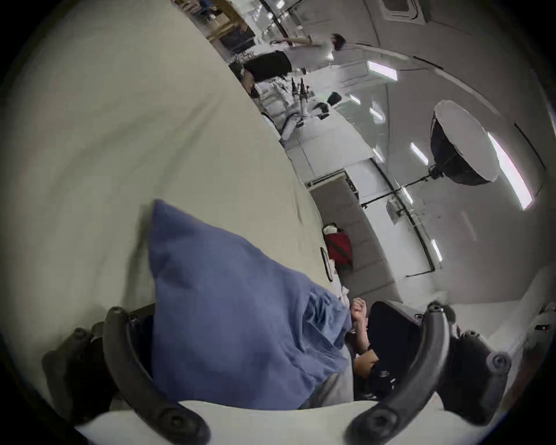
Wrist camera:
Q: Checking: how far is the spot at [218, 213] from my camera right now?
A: Close to 6.0 inches.
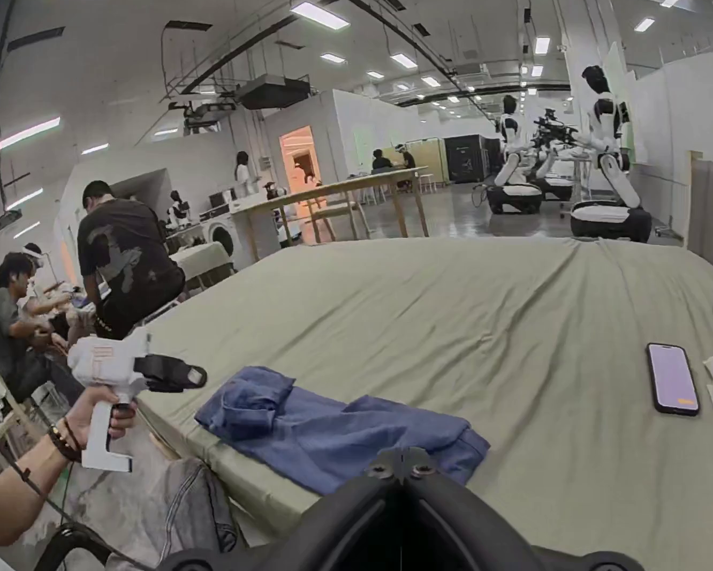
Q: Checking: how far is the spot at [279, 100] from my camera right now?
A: Close to 264.5 inches.
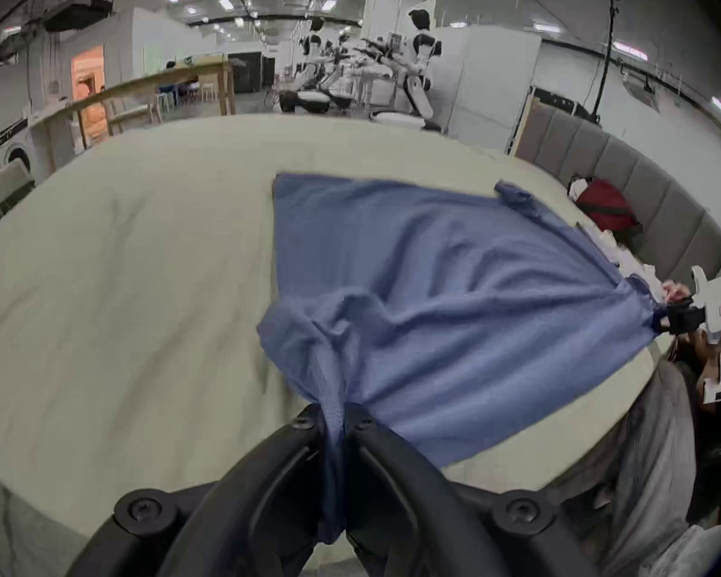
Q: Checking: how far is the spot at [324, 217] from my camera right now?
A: Close to 9.8 inches.
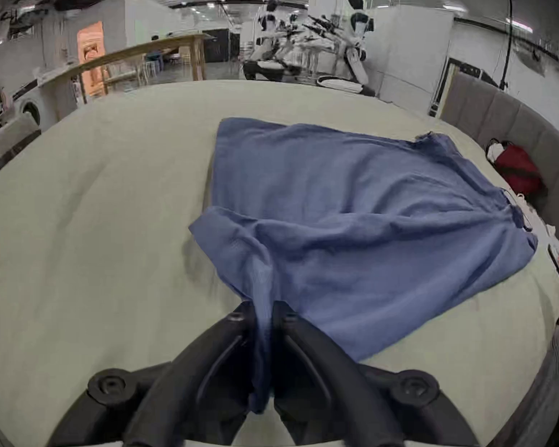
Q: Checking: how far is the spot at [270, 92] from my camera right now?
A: Close to 22.7 inches.
